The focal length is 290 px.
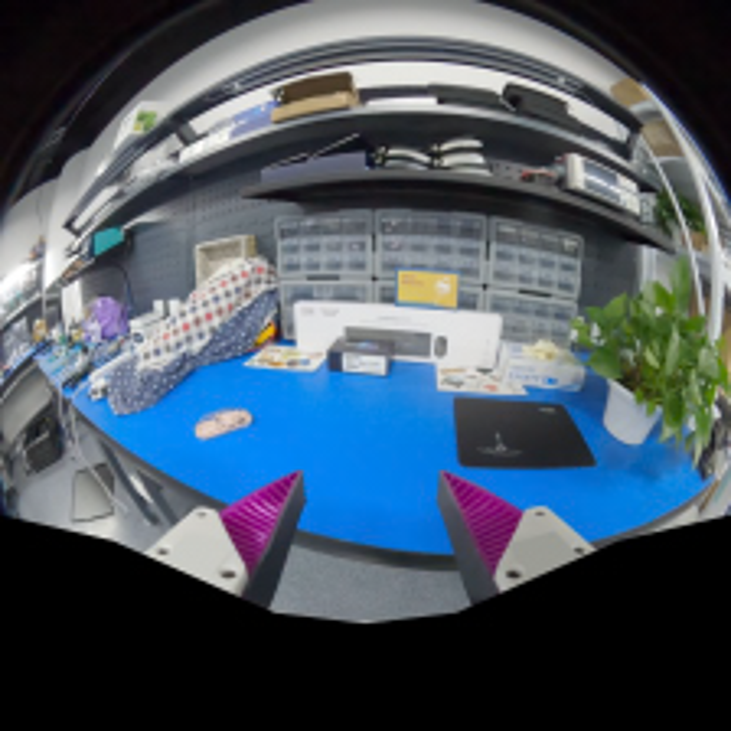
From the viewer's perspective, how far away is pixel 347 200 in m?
0.810

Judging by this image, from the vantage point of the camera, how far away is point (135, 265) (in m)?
1.127

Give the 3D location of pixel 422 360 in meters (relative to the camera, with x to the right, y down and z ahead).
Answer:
(0.143, -0.010, 0.717)

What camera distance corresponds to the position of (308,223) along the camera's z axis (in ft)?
2.328

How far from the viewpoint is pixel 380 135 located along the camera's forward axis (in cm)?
65.2

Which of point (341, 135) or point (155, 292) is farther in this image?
point (155, 292)

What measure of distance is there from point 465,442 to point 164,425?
555 mm

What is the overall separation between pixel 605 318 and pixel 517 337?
294 mm

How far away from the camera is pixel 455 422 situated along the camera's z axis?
48.0cm

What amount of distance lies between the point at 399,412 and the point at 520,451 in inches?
8.99

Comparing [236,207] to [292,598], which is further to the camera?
[236,207]

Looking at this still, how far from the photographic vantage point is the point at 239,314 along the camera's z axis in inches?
29.45

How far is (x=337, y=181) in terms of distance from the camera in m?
0.538

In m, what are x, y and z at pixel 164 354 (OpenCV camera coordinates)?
(-0.548, -0.028, 0.634)

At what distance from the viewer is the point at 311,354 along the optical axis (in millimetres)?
774

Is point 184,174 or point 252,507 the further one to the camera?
point 184,174

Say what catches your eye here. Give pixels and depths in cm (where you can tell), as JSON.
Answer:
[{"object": "wide blue table", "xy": [360, 442], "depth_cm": 44.0}, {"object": "white box", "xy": [386, 337], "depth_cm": 71.6}, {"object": "leafy green plant", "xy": [660, 354]}, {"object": "dark square mouse mat", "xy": [520, 432], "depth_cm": 44.2}]

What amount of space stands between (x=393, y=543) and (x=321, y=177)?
0.666 m
